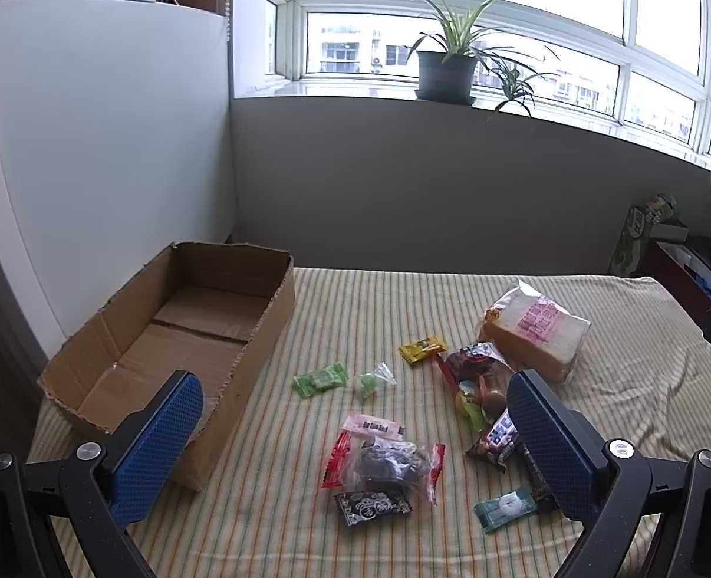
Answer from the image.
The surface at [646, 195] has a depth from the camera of 785 mm.
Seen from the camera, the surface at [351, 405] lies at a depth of 305 mm.
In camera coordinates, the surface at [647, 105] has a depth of 1262 mm.
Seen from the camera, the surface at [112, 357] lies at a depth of 305 mm.
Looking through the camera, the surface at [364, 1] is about 1105 mm away.
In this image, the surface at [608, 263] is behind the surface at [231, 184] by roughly 123 mm.
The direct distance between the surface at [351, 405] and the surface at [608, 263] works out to 1009 mm.
